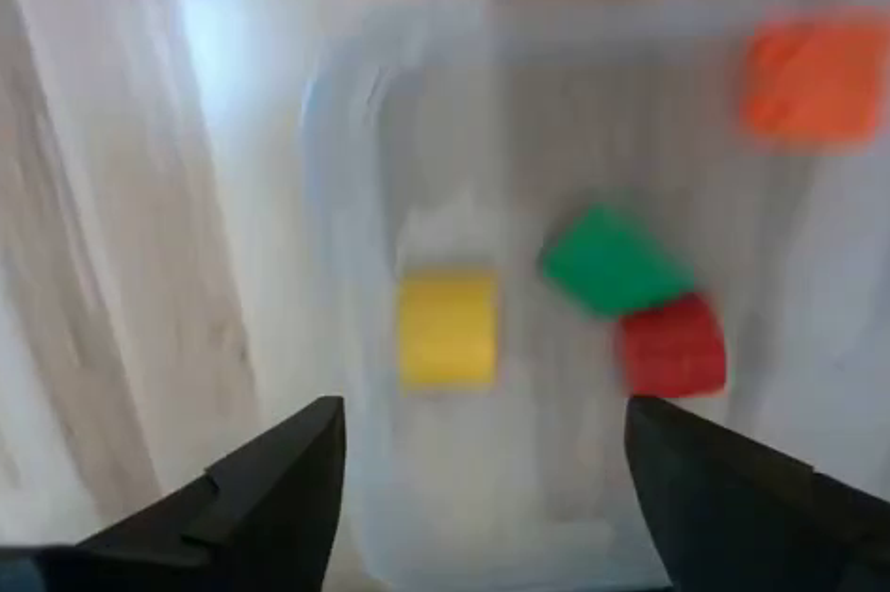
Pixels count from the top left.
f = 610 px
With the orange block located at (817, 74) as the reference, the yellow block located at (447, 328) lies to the left in the picture.
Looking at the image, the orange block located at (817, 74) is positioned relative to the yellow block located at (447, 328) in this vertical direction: up.
